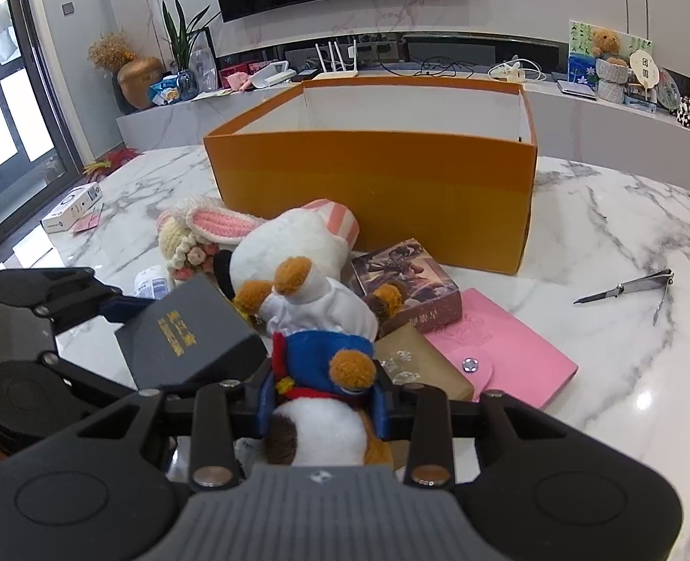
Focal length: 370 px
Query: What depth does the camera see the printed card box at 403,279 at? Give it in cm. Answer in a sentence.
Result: Judging by eye, the printed card box at 403,279 is 24.6 centimetres from the camera.
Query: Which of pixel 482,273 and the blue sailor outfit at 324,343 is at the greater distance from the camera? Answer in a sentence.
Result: Seen from the camera, of pixel 482,273 and the blue sailor outfit at 324,343 the further one is pixel 482,273.
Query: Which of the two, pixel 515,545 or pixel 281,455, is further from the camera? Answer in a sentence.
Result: In terms of distance to the camera, between pixel 515,545 and pixel 281,455 the larger belongs to pixel 281,455.
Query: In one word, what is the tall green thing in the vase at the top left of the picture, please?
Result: Plant
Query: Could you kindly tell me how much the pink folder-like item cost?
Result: I can't tell from the photo.
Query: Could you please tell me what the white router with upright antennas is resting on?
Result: The router is on the ledge along the back wall.
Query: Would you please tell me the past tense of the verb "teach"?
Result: It's "taught".
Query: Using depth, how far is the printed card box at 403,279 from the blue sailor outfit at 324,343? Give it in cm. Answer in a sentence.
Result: The printed card box at 403,279 and the blue sailor outfit at 324,343 sit about 14.0 centimetres from each other.
